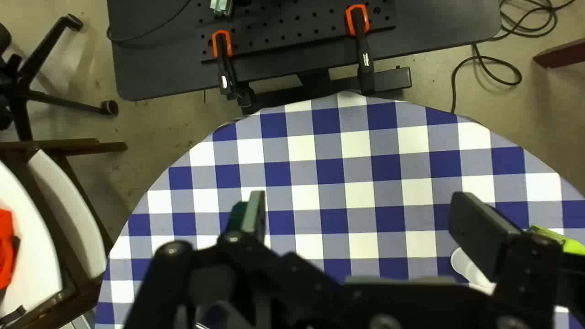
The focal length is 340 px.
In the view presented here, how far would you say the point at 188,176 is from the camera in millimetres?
590

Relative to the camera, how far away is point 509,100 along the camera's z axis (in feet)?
3.742

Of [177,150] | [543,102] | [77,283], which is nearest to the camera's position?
[77,283]

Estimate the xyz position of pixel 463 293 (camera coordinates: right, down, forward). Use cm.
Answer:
(4.7, 3.5, 9.3)

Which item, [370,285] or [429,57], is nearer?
[370,285]

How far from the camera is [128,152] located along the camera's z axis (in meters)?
1.448

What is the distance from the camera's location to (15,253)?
2.832ft

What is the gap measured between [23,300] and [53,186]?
327 mm

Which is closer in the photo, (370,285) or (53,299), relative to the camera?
(370,285)

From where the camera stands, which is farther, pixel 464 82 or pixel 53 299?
pixel 464 82

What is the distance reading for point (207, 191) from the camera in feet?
1.916

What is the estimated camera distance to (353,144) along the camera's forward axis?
533 millimetres

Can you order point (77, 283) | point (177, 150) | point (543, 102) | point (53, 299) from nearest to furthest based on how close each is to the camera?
1. point (53, 299)
2. point (77, 283)
3. point (543, 102)
4. point (177, 150)

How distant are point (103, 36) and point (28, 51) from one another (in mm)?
387

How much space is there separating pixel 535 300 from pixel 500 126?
1259 mm

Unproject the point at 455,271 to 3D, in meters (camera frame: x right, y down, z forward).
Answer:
(0.248, 0.161, 0.511)

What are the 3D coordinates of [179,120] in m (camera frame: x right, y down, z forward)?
(-0.474, -0.188, 1.397)

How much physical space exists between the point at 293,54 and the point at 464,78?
2.968 feet

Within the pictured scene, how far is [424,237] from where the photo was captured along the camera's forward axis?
0.519m

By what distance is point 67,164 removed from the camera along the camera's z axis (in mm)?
1130

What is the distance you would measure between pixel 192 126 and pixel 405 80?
0.843 meters

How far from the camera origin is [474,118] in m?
1.162

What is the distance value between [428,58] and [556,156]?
21.04 inches
